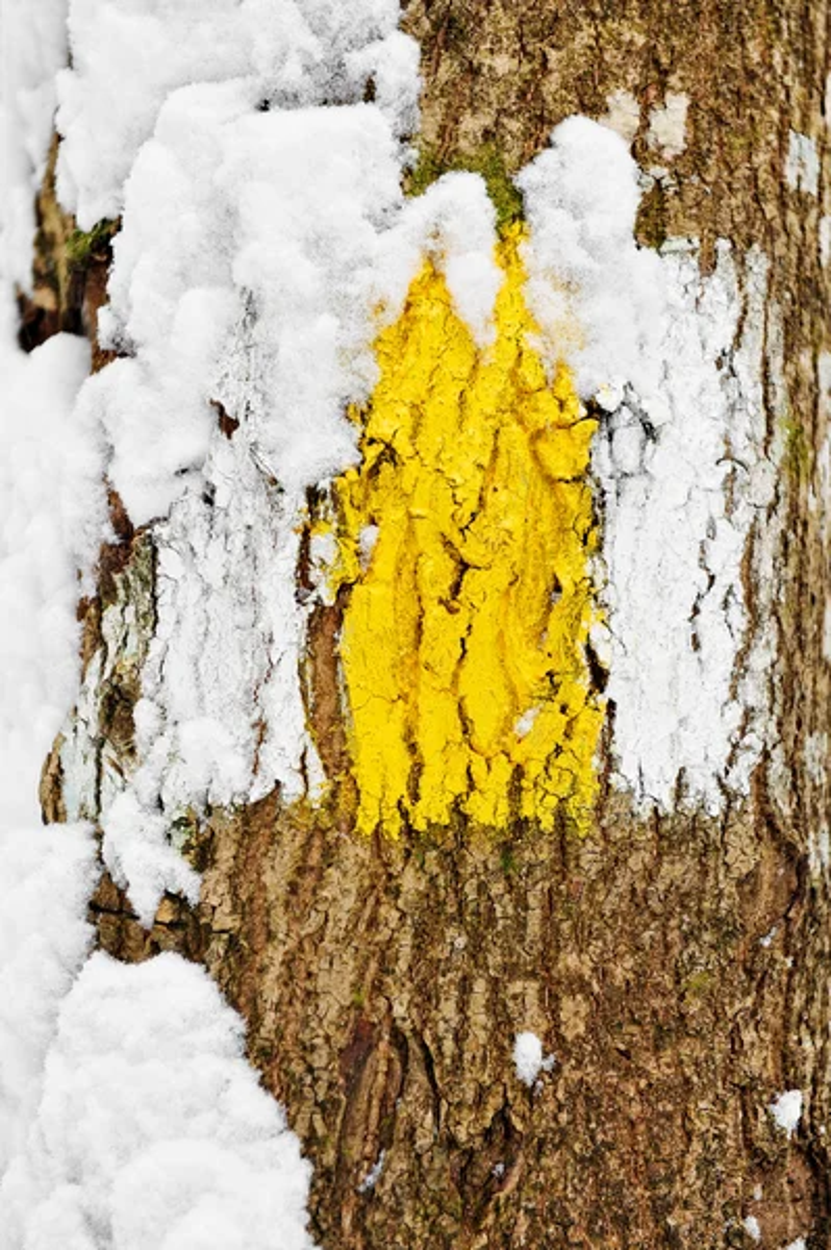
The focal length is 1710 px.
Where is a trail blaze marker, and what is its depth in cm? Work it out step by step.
Location: (467, 573)
Opposite edges: (480, 823), (509, 232)
Size in the image = sqrt((509 - 480)^2 + (823 - 232)^2) = 592 px
Real size ≈ 14.5 cm
Distance = focal length * real size / size in the image = 1710 * 14.5 / 592 = 41.9 cm
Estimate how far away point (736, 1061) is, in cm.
43.1
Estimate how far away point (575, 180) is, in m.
0.422
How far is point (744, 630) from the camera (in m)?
0.432
